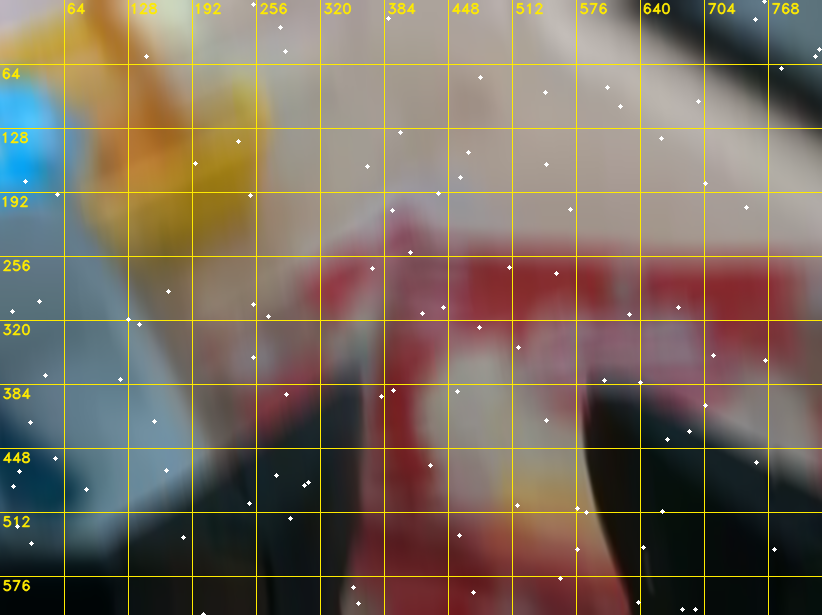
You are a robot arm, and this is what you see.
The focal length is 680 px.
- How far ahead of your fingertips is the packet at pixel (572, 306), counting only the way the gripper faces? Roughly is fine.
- 4 inches
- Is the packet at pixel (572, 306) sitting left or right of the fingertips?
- Right
